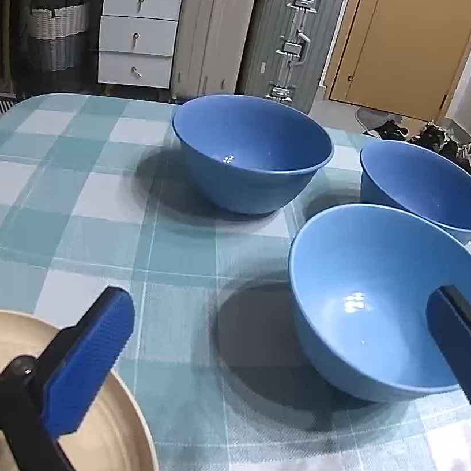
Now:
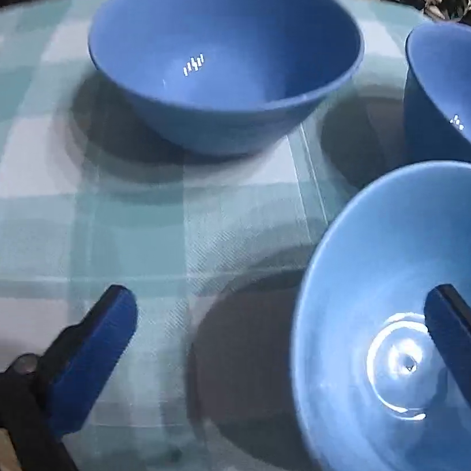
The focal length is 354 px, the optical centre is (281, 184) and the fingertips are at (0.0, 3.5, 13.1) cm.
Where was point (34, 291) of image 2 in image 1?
[104, 273]
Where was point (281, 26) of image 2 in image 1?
[284, 141]
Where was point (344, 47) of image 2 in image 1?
[322, 150]
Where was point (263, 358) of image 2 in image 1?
[263, 328]
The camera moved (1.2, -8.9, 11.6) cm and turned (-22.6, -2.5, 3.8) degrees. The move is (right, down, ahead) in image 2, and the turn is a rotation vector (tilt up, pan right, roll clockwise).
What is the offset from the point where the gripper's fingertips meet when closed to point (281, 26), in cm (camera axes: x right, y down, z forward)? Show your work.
In image 1: (284, 141)
Lens distortion: too large to triangulate
Depth by eye ≈ 25.7 cm
Right of the camera ≈ 0.0 cm
Down from the camera ≈ -12.4 cm
Offset = (right, down, depth) - fingertips = (0.0, -12.4, 25.7) - (0.0, 3.5, 13.1) = (0.0, -15.9, 12.6) cm
Between the fingers? no
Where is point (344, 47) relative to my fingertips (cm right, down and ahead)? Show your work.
In image 1: (322, 150)
Lens distortion: too large to triangulate
Depth by eye ≈ 21.3 cm
Right of the camera ≈ 4.0 cm
Down from the camera ≈ -8.8 cm
Offset = (right, down, depth) - fingertips = (4.0, -8.8, 21.3) - (0.0, 3.5, 13.1) = (4.0, -12.3, 8.2) cm
Between the fingers? no
